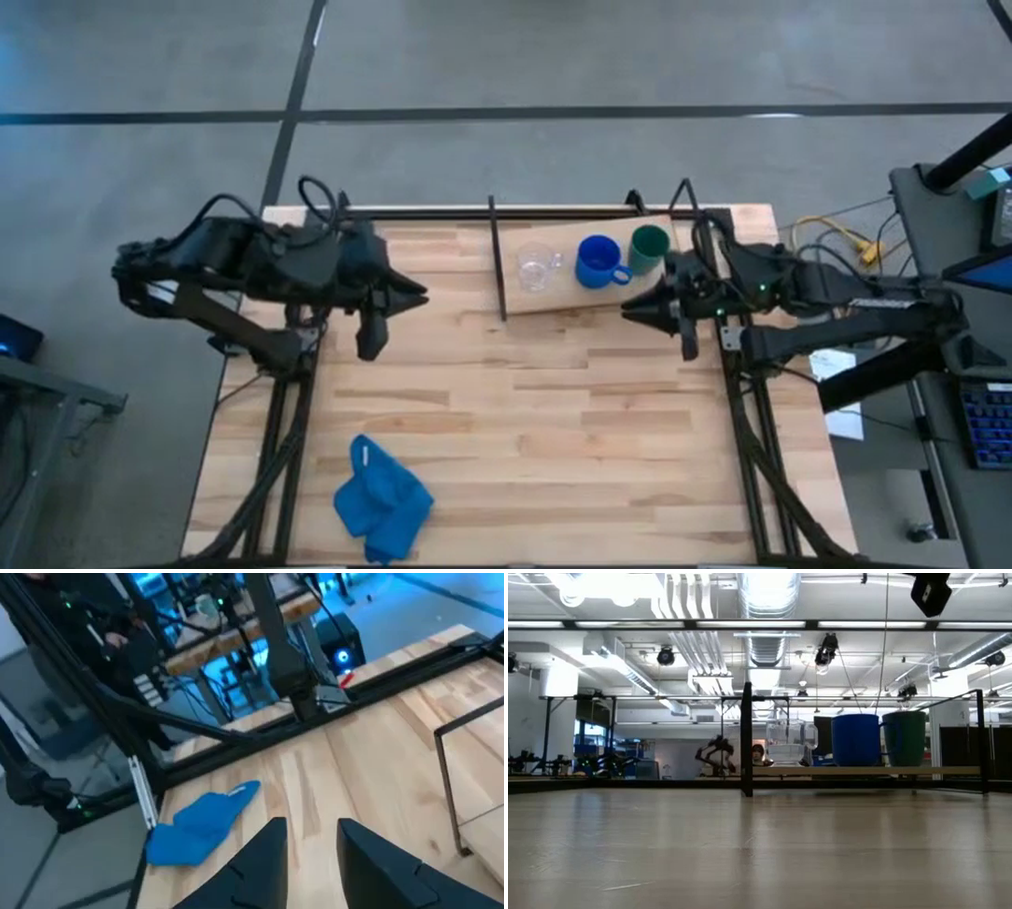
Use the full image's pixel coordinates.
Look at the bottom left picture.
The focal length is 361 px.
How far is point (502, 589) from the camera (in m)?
2.884
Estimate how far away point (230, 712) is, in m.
1.968
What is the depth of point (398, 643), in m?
2.872
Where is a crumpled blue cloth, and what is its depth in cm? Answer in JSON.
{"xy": [199, 827], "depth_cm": 63.4}
